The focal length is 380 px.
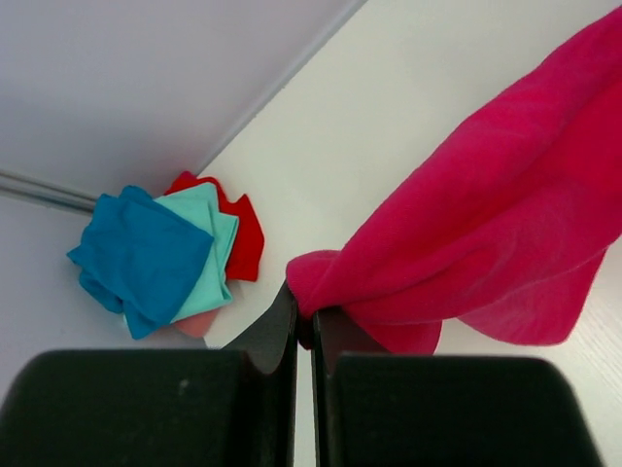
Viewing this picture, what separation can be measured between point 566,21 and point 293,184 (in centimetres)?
41.8

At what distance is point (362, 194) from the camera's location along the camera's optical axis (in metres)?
0.556

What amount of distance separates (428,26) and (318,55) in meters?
0.186

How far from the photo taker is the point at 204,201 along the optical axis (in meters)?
0.614

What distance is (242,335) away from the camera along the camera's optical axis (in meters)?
0.087

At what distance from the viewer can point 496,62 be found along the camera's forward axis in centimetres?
49.5

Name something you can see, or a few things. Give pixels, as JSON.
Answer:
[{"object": "crimson t-shirt", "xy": [486, 233]}]

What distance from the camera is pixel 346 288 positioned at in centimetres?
11.6

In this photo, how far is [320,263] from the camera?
13.0 centimetres

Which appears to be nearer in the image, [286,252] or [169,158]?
[286,252]

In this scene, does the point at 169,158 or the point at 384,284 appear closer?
the point at 384,284

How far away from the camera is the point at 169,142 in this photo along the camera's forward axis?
2.241ft

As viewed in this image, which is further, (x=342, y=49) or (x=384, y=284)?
(x=342, y=49)

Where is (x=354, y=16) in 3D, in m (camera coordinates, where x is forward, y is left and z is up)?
(0.629, -0.070, 0.364)

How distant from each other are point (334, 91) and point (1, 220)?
53.4 cm

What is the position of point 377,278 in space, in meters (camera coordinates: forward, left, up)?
(0.121, -0.021, -0.014)

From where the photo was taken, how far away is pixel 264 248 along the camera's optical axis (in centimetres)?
62.7

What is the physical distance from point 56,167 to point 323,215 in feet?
1.440
